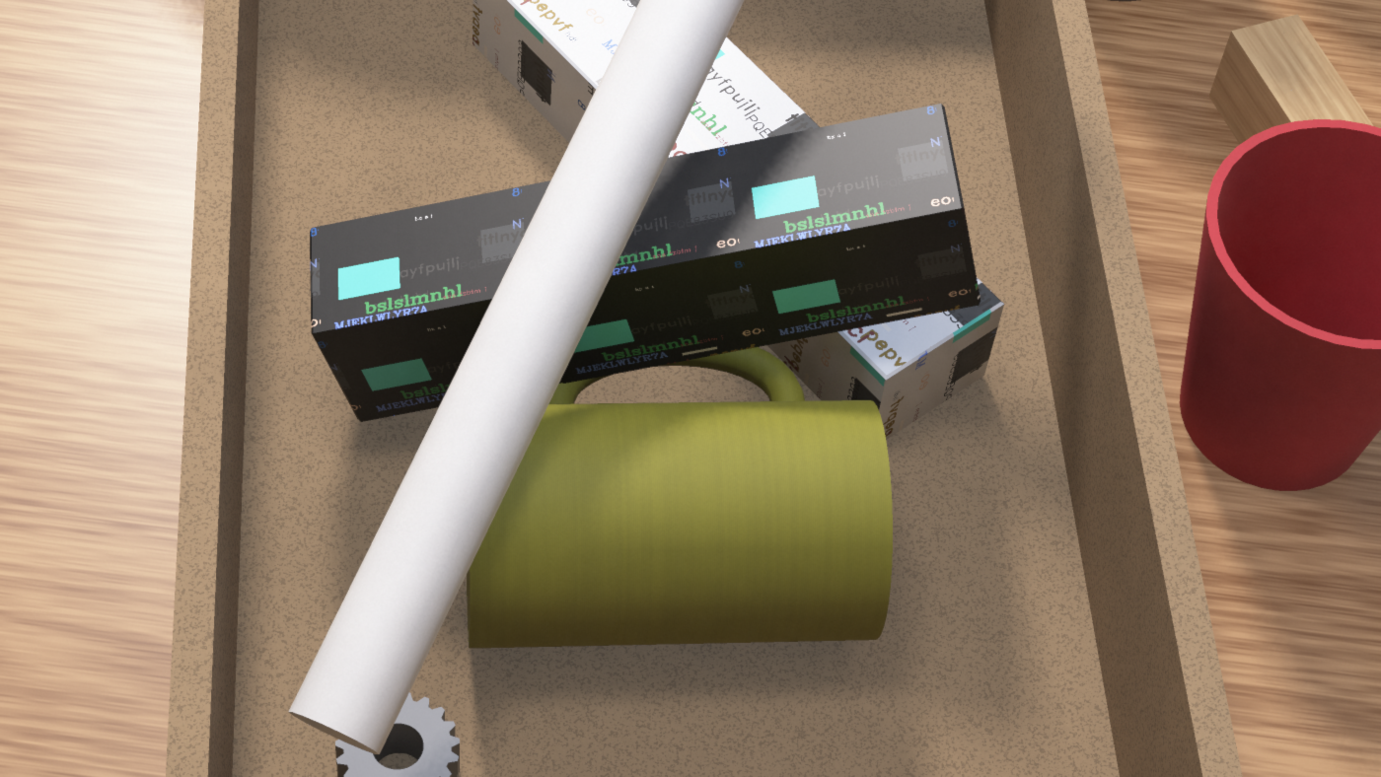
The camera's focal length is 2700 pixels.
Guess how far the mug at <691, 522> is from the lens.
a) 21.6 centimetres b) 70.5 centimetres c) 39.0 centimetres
b
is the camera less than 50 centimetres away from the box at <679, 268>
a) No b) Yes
a
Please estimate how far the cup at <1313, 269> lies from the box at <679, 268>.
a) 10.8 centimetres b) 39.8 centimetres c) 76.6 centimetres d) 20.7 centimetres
d
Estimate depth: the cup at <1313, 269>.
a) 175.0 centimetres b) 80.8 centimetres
b
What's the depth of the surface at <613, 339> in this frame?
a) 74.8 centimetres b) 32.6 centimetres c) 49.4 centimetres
a
